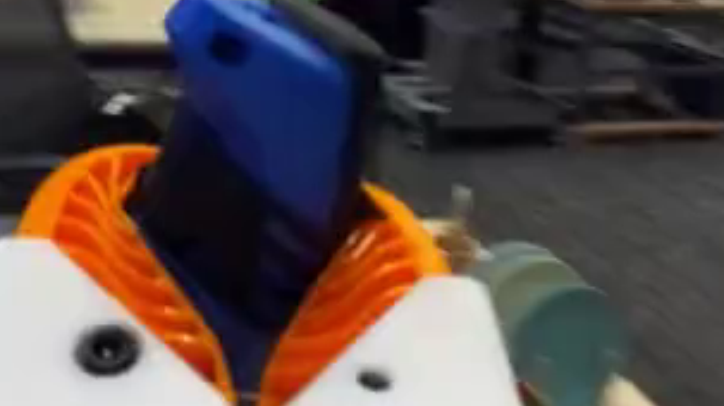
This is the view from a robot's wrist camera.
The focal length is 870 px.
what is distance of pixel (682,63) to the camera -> Roughly 5.17 m.
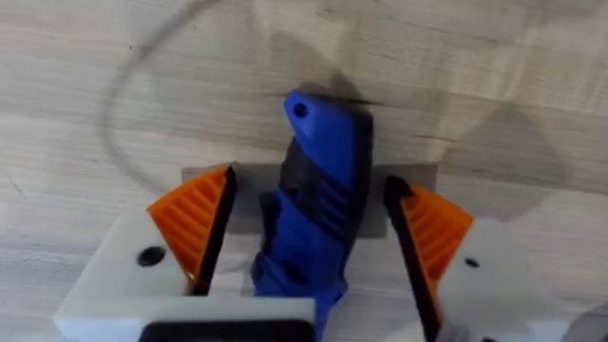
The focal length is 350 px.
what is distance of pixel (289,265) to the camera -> Roughly 0.18 m.
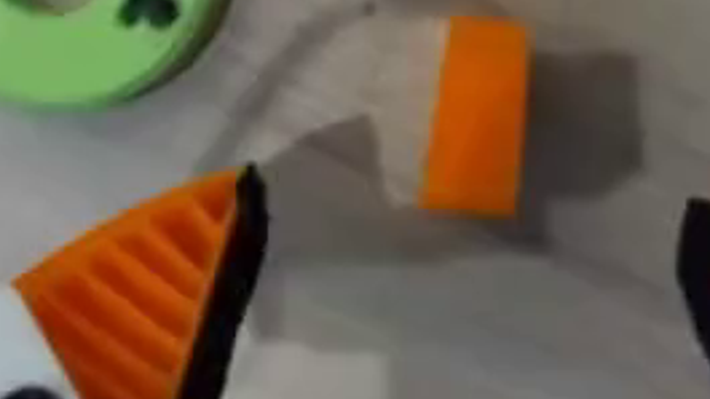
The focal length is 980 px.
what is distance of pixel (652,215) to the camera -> Roughly 0.28 m.
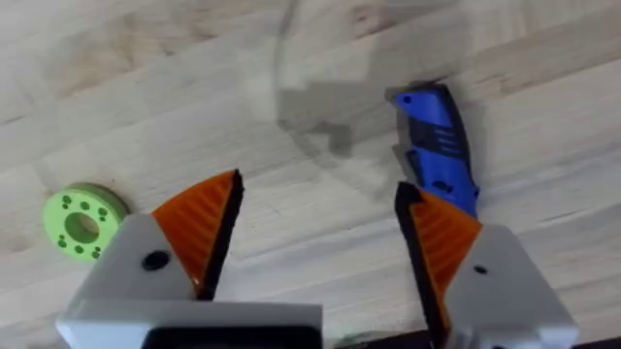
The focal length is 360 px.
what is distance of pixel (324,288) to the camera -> Roughly 0.41 m.
